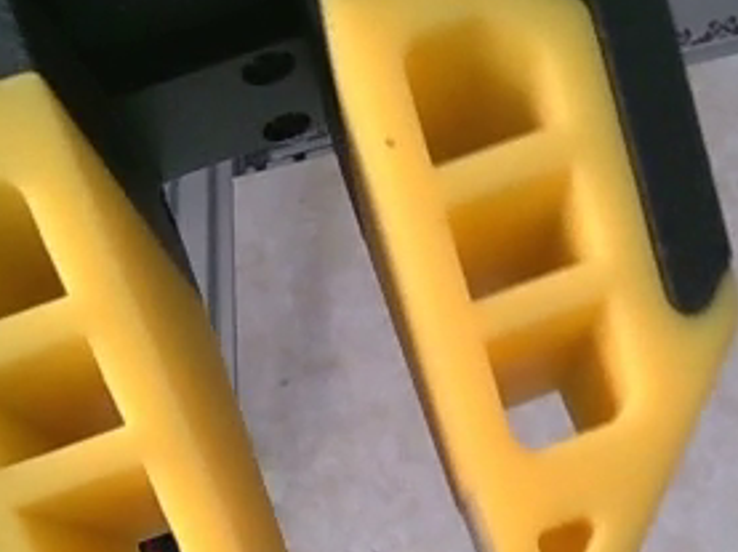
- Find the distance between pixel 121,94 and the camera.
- about 4.9 in
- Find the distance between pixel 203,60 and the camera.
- about 5.0 in
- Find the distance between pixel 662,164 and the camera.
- about 3.4 in
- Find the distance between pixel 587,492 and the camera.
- about 3.4 in
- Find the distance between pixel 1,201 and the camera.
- about 3.4 in
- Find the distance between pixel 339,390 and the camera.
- about 24.7 in
